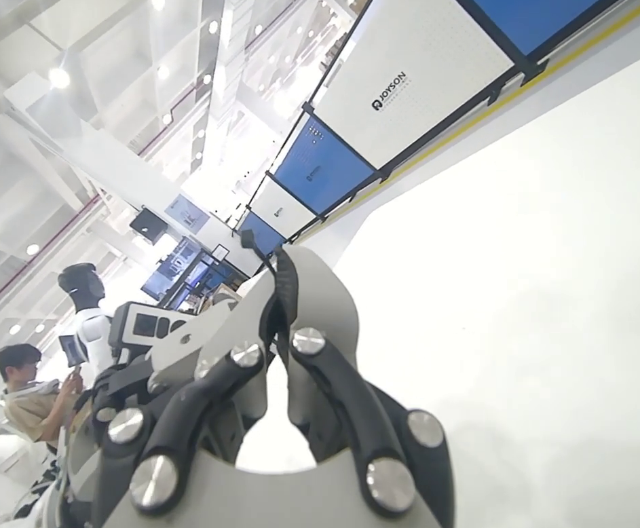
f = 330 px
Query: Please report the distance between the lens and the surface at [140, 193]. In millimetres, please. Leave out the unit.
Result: 5254
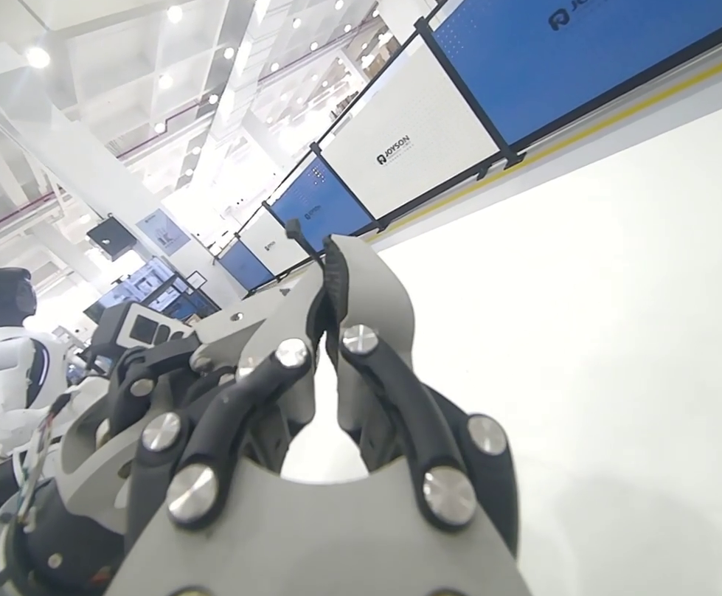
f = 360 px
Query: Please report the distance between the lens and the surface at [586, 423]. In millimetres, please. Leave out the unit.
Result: 207
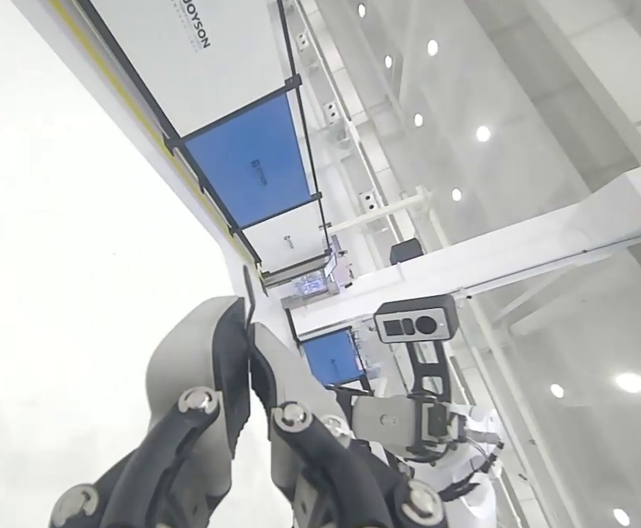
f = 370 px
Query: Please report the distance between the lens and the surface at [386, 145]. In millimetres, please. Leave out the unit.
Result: 5679
